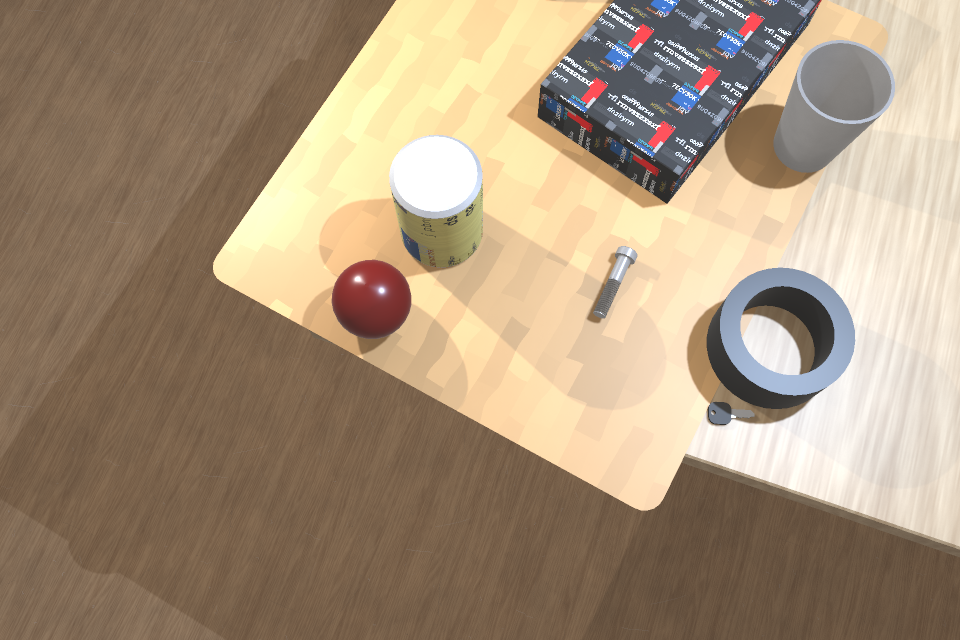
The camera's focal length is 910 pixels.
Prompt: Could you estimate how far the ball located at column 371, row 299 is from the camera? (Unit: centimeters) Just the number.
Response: 73.3

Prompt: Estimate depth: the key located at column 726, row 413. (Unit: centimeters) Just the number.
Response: 76.4

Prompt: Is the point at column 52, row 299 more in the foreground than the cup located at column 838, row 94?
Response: no

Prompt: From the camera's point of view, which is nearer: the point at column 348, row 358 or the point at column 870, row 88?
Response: point at column 870, row 88

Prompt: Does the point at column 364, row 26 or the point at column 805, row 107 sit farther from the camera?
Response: point at column 364, row 26

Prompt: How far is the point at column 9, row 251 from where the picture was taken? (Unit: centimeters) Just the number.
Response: 157.2

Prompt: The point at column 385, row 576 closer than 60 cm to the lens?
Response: no

